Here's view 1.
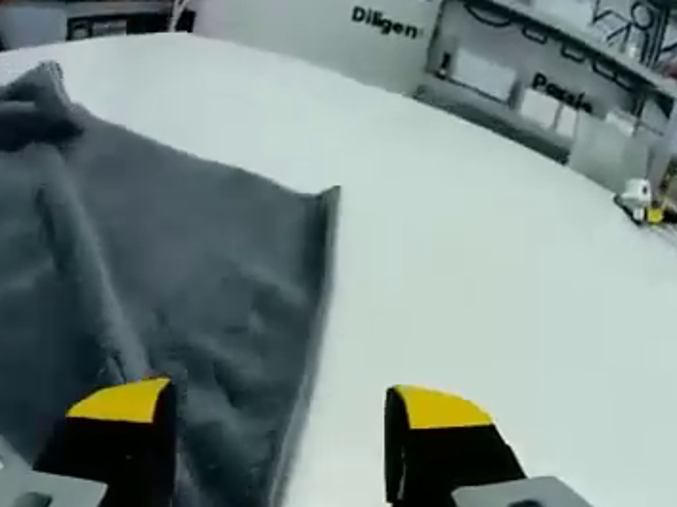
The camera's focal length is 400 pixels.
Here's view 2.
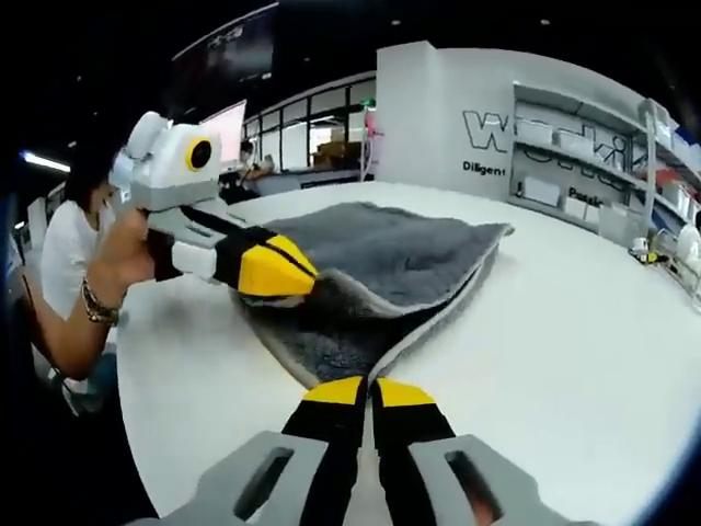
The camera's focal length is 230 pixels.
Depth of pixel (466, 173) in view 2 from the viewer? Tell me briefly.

2315 mm.

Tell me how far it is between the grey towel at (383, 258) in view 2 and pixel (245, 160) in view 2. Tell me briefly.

3061 mm

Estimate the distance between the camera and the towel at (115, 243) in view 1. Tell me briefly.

Roughly 245 mm.

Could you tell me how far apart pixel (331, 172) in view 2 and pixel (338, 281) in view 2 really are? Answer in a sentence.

They're about 2645 mm apart.

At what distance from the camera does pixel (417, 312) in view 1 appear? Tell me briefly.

About 291 mm from the camera.

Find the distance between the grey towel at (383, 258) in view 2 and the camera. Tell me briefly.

Approximately 226 mm.

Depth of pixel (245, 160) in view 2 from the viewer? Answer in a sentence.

I'd say 2461 mm.

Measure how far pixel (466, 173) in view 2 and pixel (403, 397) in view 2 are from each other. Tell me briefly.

Close to 2803 mm.

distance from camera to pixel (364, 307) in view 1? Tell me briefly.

Looks like 279 mm.

